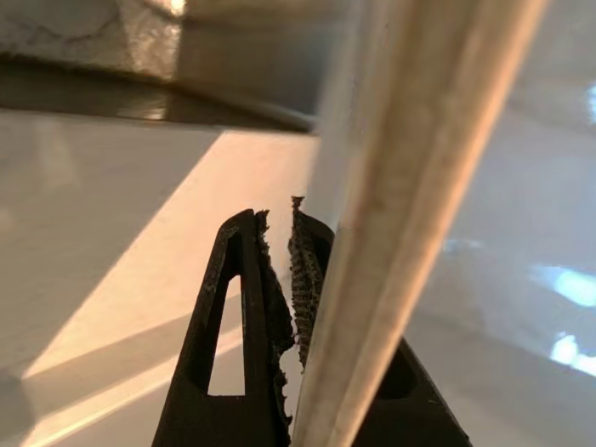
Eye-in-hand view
From the viewpoint of this photo, point (31, 331) is 32.9 cm away.
When point (568, 56) and point (146, 363) are compared by distance to the camera, the closer is point (146, 363).
The vector from point (31, 331) to point (568, 56) has a length of 61.3 cm.
Relative to the camera, point (111, 229) sits at a depth of 37.1 cm.
Between point (115, 191) and point (418, 412), the one that comes first in depth is point (418, 412).
The z-distance from the camera to point (520, 285) is 67.7 cm.
The straight-line distance between point (418, 412) and point (520, 285) is 64.0 cm.
